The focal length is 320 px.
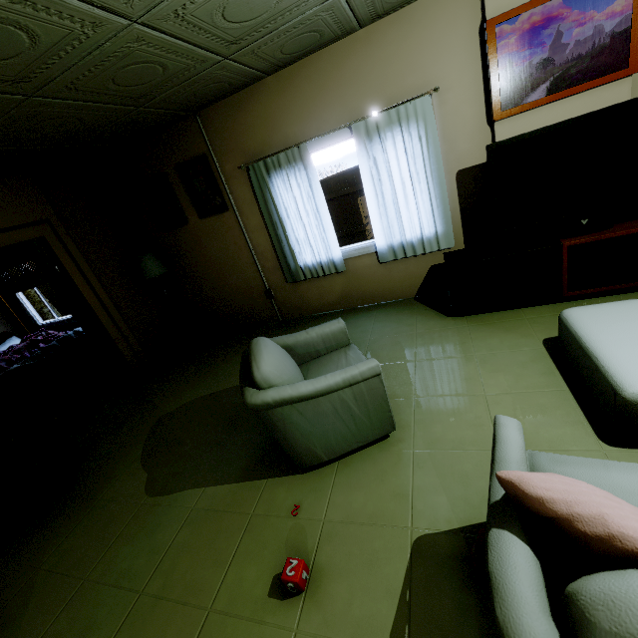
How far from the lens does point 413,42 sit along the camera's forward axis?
293cm

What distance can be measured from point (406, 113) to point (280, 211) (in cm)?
173

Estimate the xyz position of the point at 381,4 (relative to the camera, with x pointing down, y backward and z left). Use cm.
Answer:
(-258, -262, -51)

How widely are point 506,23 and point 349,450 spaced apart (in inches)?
141

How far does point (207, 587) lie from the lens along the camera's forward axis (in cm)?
174

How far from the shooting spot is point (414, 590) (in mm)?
1448

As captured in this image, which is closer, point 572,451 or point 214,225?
point 572,451

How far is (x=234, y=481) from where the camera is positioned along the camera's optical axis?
92.0 inches

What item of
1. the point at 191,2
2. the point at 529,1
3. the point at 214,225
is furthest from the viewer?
the point at 214,225

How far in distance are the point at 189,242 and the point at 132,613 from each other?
13.3ft

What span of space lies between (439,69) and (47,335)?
7371 millimetres

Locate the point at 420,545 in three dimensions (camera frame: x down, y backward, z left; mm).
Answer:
(1137, -1599, -507)

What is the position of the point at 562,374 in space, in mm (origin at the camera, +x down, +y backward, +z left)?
(393, -2266, -1731)

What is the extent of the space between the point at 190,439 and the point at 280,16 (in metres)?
3.44

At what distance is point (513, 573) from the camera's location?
2.64 feet

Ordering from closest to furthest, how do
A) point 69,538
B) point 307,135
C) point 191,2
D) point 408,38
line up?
point 191,2
point 69,538
point 408,38
point 307,135

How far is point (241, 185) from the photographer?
4.02 m

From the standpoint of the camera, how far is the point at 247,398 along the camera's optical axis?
1879 mm

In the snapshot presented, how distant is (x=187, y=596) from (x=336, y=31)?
4.30 metres

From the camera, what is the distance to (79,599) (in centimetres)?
191

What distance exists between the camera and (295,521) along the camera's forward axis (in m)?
1.92

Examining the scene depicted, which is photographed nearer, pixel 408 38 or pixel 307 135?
pixel 408 38
